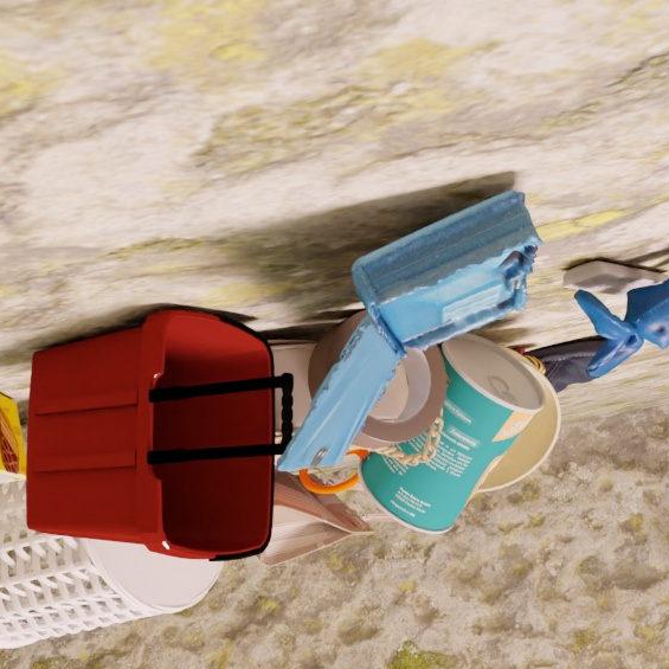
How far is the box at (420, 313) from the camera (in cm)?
60.3
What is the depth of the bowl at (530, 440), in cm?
101.7
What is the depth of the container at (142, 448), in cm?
64.6
